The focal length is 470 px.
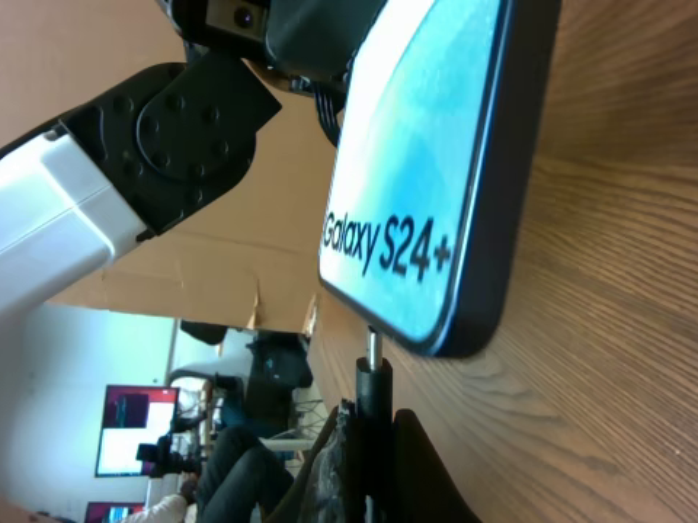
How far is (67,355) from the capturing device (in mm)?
3359

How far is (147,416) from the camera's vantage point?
2431 millimetres

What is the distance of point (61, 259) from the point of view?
0.662ft

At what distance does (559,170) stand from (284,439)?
2.78 metres

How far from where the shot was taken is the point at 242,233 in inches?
31.06

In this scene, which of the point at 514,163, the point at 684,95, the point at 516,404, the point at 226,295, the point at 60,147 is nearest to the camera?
the point at 514,163

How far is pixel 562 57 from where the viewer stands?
33.5 centimetres

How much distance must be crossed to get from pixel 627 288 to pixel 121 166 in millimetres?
260

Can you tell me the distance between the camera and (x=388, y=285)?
0.08 meters

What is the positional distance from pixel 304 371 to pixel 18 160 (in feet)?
10.93

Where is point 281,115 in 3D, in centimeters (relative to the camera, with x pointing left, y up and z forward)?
(10.6, 23.4, 76.4)

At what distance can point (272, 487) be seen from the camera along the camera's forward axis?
168.6 centimetres

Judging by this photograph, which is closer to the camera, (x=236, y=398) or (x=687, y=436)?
(x=687, y=436)

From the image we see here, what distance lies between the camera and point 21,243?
19.7cm

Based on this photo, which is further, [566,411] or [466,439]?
[466,439]

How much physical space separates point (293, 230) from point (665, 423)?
2.154 feet

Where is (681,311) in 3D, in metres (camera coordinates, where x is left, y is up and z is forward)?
(-0.167, -0.025, 0.223)

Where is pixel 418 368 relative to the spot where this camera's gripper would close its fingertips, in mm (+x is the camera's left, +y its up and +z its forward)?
(-63, -73, 378)

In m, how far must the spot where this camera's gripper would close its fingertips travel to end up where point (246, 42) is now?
0.12

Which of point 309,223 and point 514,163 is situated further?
point 309,223

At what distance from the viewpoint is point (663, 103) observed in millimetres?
248

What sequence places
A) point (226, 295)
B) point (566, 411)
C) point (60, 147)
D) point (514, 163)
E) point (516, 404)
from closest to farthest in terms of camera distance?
point (514, 163), point (60, 147), point (566, 411), point (516, 404), point (226, 295)

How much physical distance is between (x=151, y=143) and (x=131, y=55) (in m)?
0.60

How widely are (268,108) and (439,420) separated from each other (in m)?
0.32

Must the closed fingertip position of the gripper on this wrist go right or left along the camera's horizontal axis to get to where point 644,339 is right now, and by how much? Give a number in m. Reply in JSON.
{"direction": "right", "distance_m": 0.151}

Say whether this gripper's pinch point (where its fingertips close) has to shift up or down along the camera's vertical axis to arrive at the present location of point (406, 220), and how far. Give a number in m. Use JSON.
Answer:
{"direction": "up", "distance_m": 0.041}

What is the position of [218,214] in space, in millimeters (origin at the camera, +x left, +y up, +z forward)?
(205, 75, 771)
